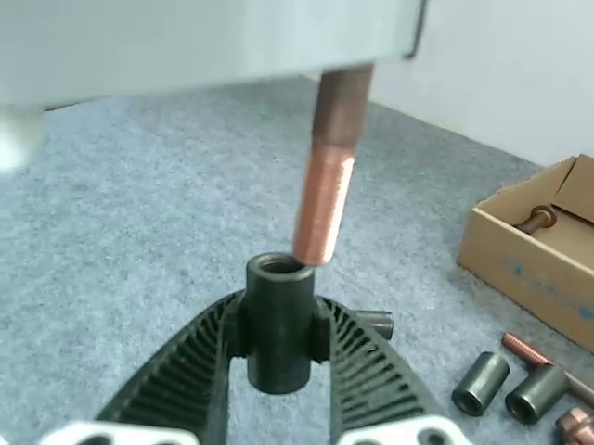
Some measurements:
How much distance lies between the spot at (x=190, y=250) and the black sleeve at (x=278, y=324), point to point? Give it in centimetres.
24.3 centimetres

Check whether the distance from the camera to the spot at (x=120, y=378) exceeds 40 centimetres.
No

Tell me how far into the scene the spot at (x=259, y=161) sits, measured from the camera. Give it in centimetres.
45.5 centimetres

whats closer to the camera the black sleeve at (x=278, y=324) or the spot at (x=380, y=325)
The black sleeve at (x=278, y=324)

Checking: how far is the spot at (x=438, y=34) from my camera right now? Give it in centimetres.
50.0 centimetres

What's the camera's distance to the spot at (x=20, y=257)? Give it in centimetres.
32.1 centimetres

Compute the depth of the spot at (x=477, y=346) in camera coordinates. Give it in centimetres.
26.3 centimetres

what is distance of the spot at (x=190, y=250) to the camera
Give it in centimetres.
33.2 centimetres

